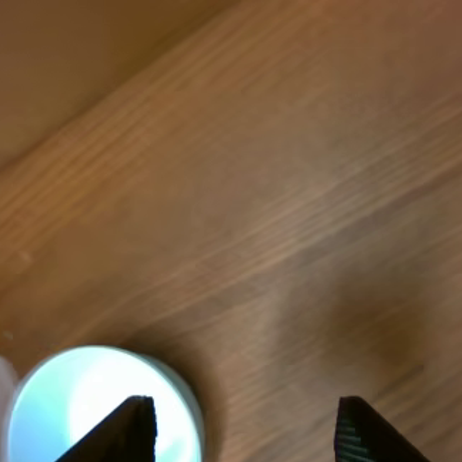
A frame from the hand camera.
What's the spacing between the jaw tips and the light blue bowl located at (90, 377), in cm? Round it.
23 cm
